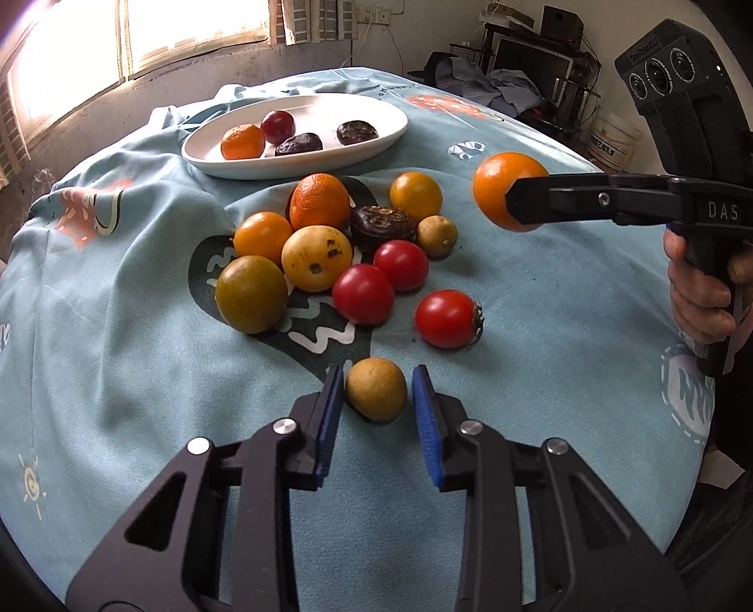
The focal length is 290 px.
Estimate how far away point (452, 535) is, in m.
0.087
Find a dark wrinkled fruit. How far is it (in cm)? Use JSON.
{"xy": [304, 143], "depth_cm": 22.0}
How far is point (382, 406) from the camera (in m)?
0.110
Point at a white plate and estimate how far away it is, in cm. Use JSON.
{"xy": [320, 113], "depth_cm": 34.7}
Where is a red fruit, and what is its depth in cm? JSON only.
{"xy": [401, 260], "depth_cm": 15.3}
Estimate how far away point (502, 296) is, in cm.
16.8
